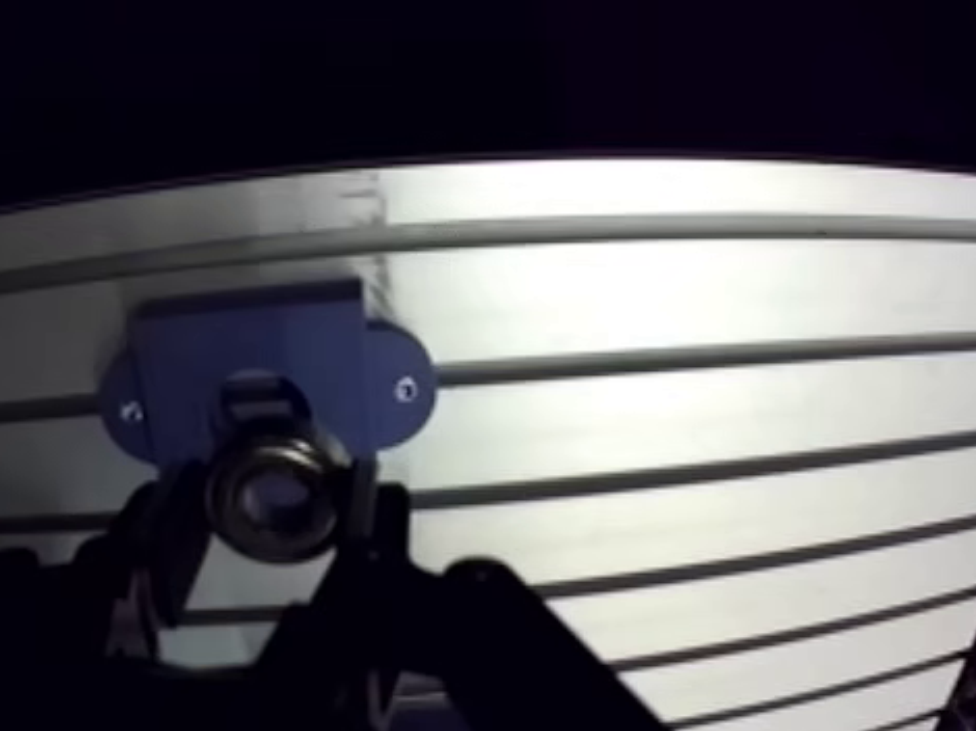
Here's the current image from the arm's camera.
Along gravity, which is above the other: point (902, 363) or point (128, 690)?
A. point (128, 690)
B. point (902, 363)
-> A
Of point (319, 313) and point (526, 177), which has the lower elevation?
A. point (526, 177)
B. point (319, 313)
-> A
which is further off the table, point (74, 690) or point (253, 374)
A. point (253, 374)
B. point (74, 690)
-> B
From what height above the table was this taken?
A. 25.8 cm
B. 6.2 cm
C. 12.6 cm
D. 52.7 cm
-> A
